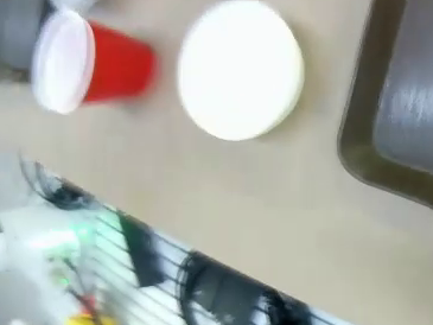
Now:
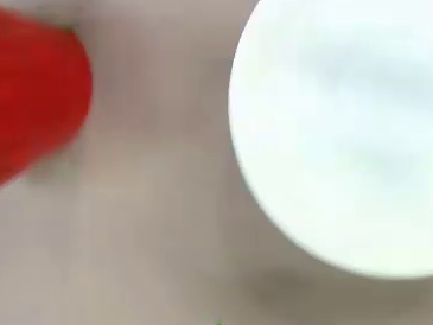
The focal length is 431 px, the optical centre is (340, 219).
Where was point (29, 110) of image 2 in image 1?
[125, 71]
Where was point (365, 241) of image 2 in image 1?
[216, 121]
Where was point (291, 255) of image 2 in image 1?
[222, 149]
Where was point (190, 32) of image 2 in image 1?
hidden
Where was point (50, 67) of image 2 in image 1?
[138, 57]
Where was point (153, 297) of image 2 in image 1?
[168, 170]
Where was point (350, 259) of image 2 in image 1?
[211, 128]
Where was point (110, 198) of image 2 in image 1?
[160, 120]
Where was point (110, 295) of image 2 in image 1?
[151, 169]
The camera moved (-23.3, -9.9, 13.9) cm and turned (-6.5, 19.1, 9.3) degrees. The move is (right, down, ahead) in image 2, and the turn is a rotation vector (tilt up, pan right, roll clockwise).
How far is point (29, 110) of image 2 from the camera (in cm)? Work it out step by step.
Same point in image 1: (125, 71)
Lens distortion: too large to triangulate
Estimated depth ≈ 13.1 cm
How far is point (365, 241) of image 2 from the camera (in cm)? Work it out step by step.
Same point in image 1: (216, 121)
Lens distortion: too large to triangulate
Estimated depth ≈ 14.3 cm
